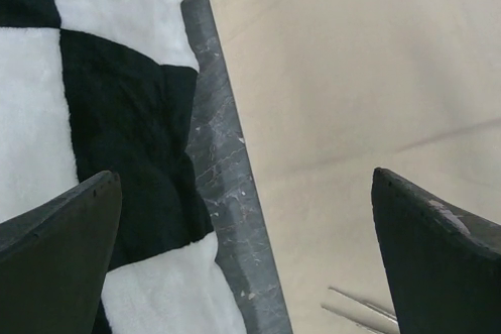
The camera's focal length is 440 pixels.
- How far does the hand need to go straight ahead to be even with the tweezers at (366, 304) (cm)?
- Around 3.9 cm forward.
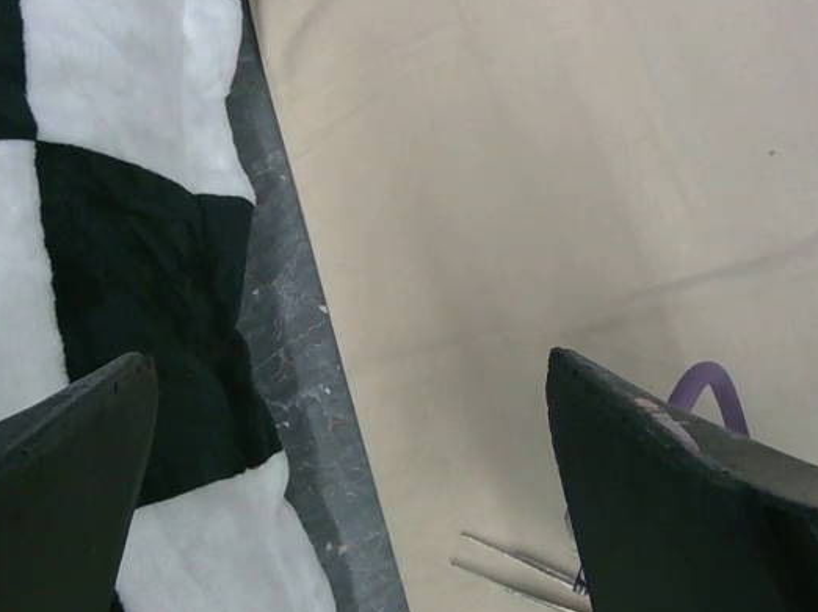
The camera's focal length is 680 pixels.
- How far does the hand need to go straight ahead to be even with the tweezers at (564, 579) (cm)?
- Around 3.0 cm forward.
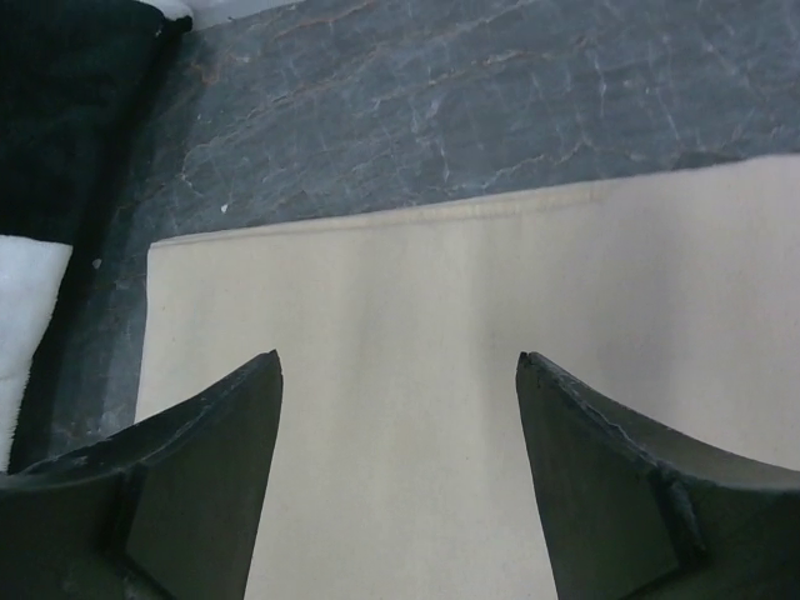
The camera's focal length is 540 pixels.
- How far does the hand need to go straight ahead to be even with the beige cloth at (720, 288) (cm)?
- Around 5.0 cm forward.
